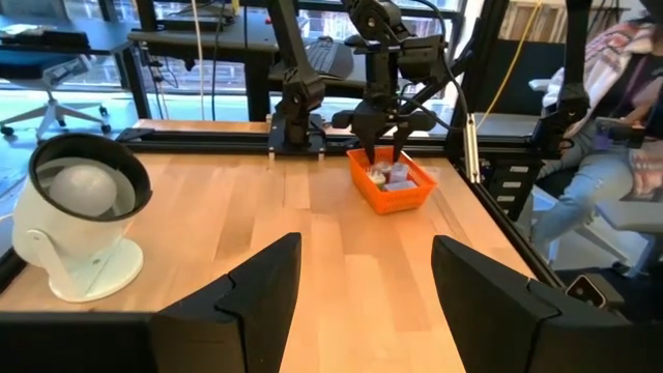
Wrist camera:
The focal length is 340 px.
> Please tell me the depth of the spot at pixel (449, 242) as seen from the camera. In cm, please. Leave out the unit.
10
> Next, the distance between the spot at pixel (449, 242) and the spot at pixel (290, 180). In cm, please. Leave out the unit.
58
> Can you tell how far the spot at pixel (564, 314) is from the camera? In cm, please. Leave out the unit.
6
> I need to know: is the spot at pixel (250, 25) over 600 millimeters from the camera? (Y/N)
Y
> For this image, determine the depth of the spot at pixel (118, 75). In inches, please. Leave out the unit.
117
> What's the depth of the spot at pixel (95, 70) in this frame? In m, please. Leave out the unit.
2.91
